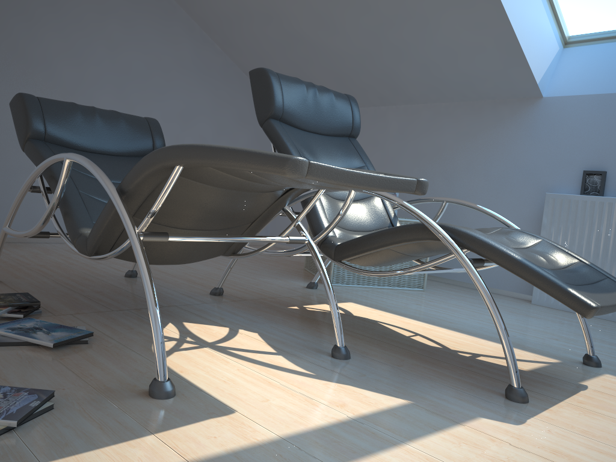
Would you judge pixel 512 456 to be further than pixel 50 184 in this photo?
No

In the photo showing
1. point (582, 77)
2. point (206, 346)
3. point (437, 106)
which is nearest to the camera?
point (206, 346)

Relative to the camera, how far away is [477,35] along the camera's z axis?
12.0 ft

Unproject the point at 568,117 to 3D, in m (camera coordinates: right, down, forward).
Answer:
(1.85, -0.81, 3.79)

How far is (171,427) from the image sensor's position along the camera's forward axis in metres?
1.31

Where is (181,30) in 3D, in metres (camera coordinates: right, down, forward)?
(-1.18, -1.87, 4.98)

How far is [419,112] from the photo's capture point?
4674 millimetres

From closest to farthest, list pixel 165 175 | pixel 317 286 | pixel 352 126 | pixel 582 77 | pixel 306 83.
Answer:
pixel 165 175 < pixel 306 83 < pixel 352 126 < pixel 317 286 < pixel 582 77

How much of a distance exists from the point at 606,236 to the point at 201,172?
2.92m

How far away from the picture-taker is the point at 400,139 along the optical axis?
4.80 m

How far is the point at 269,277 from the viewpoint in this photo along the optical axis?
3808 millimetres

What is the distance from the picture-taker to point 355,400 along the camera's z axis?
1.61 metres

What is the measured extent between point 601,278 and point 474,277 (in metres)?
0.64

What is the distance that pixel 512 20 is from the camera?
346 centimetres

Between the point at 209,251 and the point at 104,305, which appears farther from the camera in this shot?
the point at 104,305

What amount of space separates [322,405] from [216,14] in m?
4.17

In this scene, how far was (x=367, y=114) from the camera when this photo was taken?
16.7 feet

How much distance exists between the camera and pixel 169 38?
4907 mm

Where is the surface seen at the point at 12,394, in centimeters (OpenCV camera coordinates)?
(-74, 41, 134)

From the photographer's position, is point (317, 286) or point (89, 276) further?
point (317, 286)

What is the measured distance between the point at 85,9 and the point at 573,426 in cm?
450

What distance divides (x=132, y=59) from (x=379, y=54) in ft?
7.08

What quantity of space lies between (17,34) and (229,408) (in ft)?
12.5
